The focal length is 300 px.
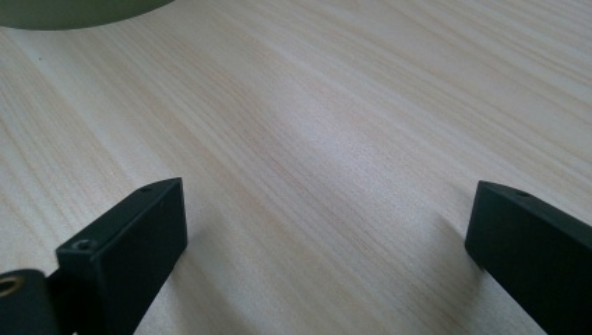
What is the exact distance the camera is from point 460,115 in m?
0.123

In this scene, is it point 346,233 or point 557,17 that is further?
point 557,17

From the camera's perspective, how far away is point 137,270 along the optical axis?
6.2cm

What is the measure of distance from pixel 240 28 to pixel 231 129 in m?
0.059

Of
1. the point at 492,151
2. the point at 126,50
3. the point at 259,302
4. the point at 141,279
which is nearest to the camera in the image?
the point at 141,279

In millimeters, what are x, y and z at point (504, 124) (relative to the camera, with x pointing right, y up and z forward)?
(84, 17, 121)

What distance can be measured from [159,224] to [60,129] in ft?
0.280

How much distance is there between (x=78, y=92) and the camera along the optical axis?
0.128 meters

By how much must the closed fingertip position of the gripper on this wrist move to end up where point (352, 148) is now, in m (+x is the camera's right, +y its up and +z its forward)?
(0.013, 0.014, 0.003)

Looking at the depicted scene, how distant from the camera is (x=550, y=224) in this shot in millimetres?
61

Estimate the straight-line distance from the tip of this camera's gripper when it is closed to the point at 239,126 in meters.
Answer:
0.039

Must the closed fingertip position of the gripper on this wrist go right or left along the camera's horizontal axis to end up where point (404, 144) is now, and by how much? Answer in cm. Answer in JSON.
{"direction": "right", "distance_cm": 3.3}

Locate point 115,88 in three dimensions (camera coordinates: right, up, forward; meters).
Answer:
(-0.077, 0.034, 0.130)

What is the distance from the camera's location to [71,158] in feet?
0.374

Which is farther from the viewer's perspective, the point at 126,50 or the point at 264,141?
the point at 126,50

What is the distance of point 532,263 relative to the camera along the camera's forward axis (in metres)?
0.066

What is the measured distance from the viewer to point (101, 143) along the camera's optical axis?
0.117m

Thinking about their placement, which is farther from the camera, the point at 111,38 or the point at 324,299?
the point at 111,38

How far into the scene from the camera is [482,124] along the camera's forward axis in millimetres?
121

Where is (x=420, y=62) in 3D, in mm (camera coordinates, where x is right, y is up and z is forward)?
(57, 48, 136)

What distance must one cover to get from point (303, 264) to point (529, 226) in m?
0.060

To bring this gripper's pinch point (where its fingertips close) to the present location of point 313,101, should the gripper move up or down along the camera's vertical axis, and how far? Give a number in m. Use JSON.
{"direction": "up", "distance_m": 0.034}

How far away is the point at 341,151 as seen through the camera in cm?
11.5

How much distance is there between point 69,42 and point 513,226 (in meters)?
0.188

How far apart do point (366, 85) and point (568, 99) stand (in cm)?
8.5

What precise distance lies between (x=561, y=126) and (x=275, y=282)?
127mm

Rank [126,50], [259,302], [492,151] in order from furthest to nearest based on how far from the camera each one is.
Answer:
[126,50], [492,151], [259,302]
